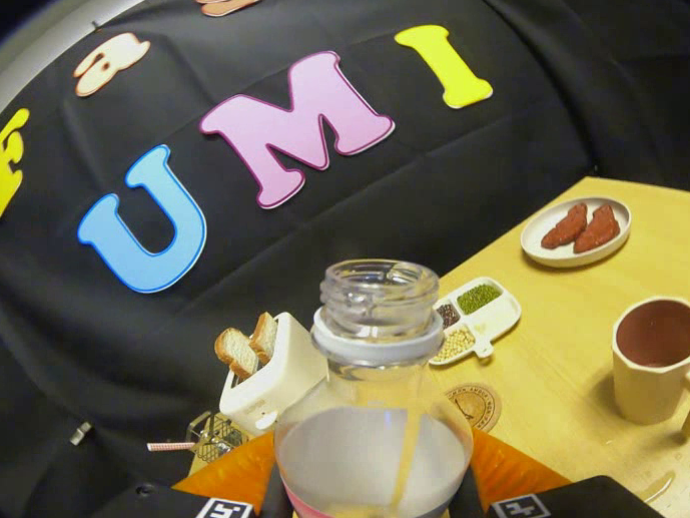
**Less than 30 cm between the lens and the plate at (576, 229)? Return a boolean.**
False

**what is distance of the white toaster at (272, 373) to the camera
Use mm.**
Depth: 336 mm.

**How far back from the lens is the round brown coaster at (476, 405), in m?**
0.307 m from the camera.

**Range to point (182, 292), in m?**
I'd say 0.663 m.

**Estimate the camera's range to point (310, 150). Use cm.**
Depth: 65.5 cm.

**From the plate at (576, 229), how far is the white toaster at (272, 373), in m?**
0.542 m or so.

